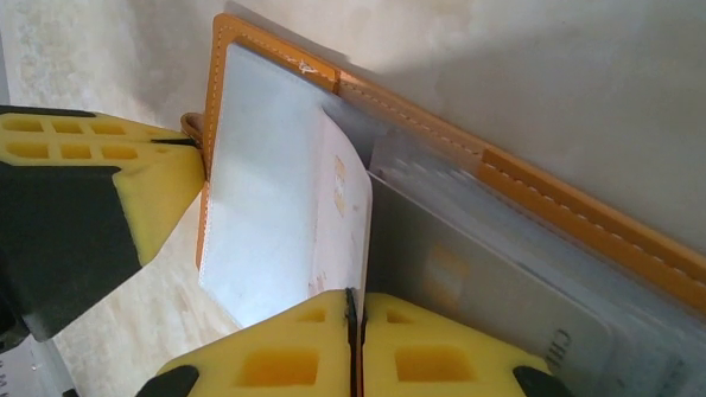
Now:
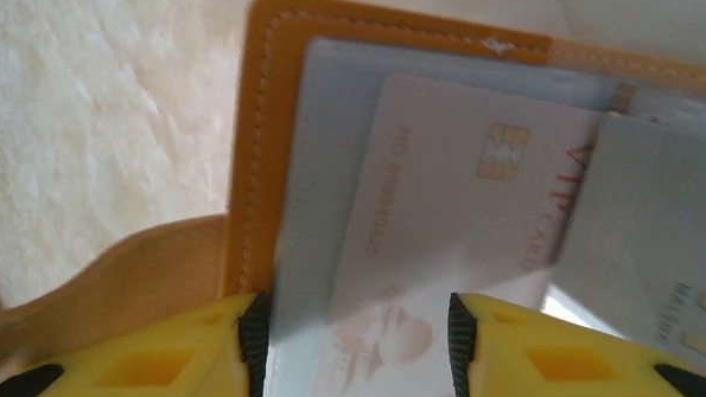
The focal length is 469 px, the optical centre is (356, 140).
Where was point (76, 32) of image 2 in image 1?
hidden
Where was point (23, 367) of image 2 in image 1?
on the gripper
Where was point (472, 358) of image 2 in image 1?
on the gripper
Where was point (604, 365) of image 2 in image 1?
on the gripper
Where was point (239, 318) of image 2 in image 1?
on the gripper
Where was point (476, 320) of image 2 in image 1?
on the gripper
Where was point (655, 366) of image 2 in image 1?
on the gripper
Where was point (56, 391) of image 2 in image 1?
on the gripper
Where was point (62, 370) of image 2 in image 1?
on the gripper
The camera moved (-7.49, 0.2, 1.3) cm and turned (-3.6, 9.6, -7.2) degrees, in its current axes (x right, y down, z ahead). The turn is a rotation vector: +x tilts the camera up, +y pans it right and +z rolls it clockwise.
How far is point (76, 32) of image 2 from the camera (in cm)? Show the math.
Match in image 1: hidden, so can't triangulate
Estimated depth ≈ 25.2 cm
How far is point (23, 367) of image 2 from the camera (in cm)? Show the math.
Match in image 1: it moves with the camera, so can't triangulate
Estimated depth ≈ 6.3 cm
